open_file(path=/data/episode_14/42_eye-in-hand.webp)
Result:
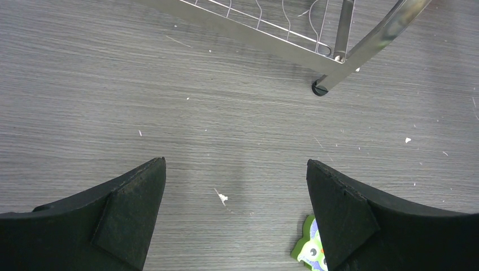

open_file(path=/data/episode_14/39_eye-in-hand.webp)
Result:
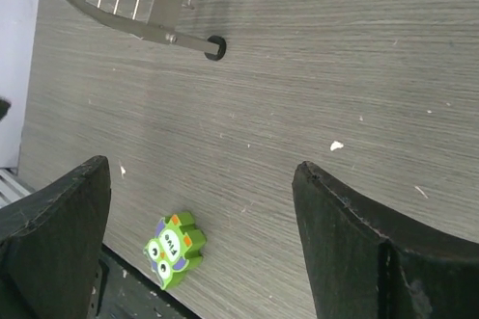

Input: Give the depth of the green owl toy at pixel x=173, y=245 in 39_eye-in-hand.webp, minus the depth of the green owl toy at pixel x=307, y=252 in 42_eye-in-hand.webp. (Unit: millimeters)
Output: 128
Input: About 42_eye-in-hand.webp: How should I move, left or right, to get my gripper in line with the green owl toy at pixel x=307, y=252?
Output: right
